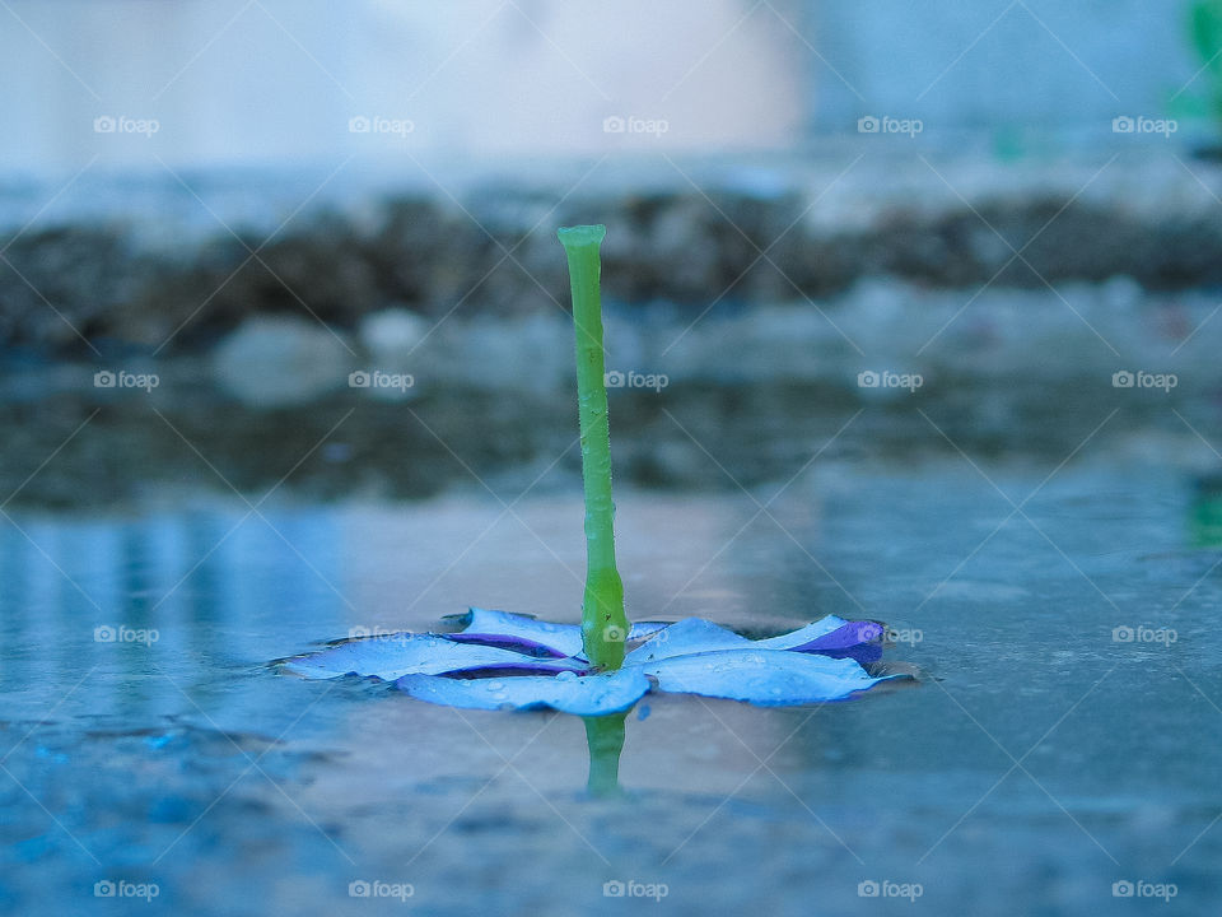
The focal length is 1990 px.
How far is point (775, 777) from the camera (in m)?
0.114
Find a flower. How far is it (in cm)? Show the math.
Pixel: (587, 690)
Endpoints: (281, 665), (903, 675)
Size in pixels = √((903 - 281)² + (675 - 665)²) = 622 px
Real size ≈ 4.1 cm
Depth = focal length × real size / size in pixels = 1990 × 4.1 / 622 = 13.1 cm
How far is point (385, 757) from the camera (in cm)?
11.9
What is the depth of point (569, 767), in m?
0.116
